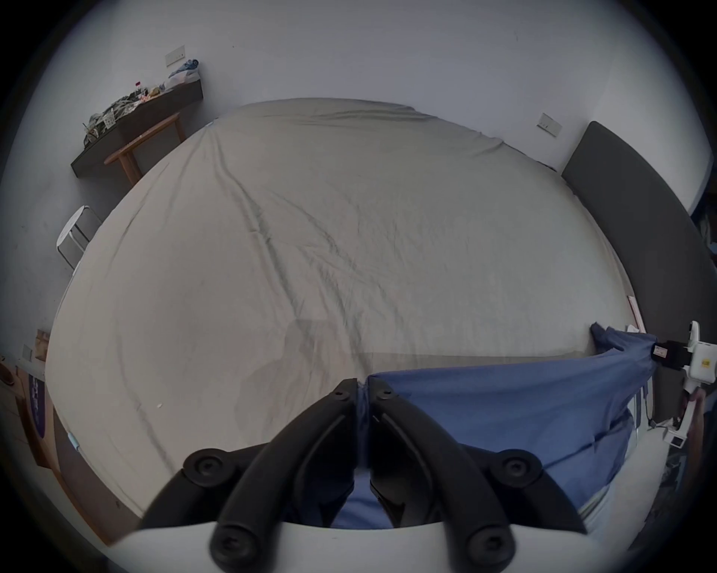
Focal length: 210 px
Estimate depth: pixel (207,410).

175 mm

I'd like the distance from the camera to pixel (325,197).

362 mm

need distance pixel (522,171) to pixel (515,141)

475 mm

